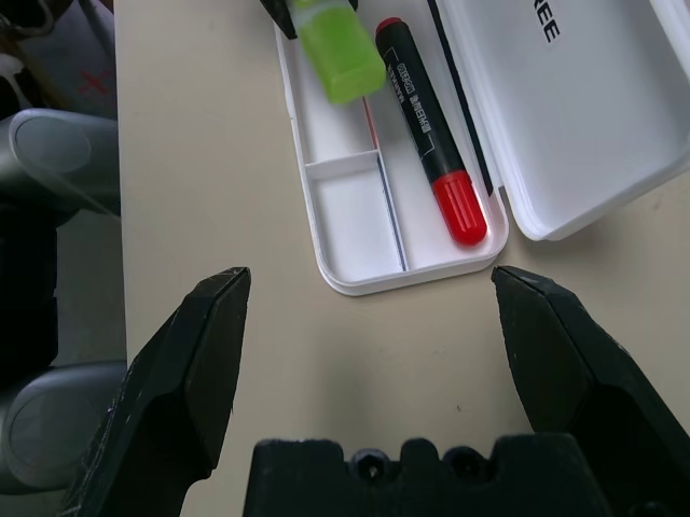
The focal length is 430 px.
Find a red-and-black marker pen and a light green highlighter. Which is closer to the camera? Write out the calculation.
Red-and-black marker pen: pixel (439, 155), depth ≈ 19.6 cm
Light green highlighter: pixel (348, 65), depth ≈ 17.3 cm
Comparison: 17.3 < 19.6
Answer: light green highlighter
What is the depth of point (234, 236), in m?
0.208
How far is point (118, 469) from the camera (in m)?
0.063
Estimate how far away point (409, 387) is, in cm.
18.1
